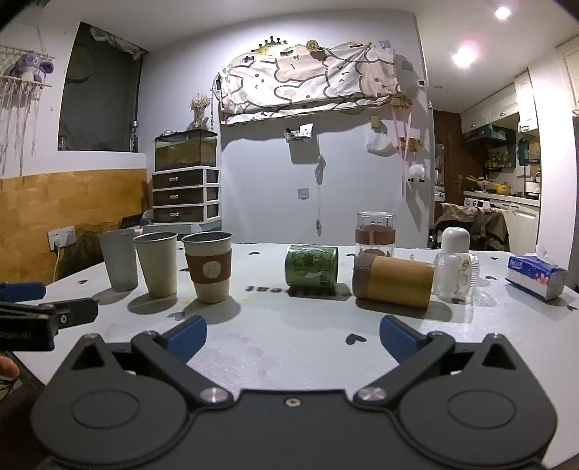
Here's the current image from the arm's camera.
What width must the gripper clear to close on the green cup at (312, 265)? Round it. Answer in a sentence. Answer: From the image, the width of the green cup at (312, 265) is estimated at 0.08 m.
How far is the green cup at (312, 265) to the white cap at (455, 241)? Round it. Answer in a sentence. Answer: A string stretched from the green cup at (312, 265) to the white cap would measure 0.28 m.
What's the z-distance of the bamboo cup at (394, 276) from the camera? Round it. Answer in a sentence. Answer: From the lens, the bamboo cup at (394, 276) is about 0.36 m away.
